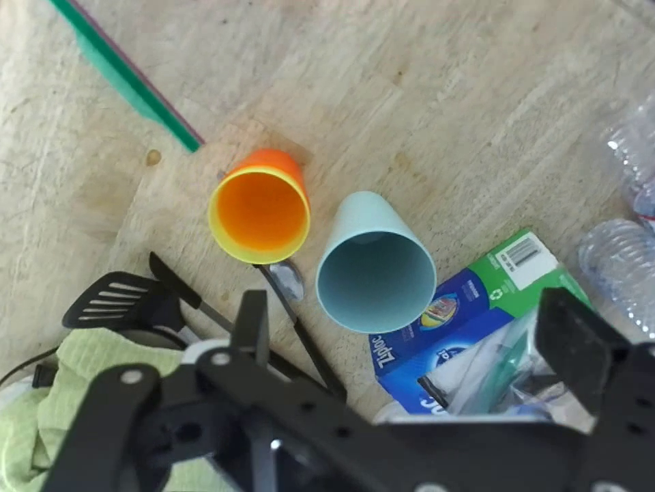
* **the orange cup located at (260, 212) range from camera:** 0.443 meters
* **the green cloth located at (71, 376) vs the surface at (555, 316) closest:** The surface at (555, 316)
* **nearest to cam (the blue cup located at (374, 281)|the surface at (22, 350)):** The blue cup located at (374, 281)
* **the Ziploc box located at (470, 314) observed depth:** 0.442 meters
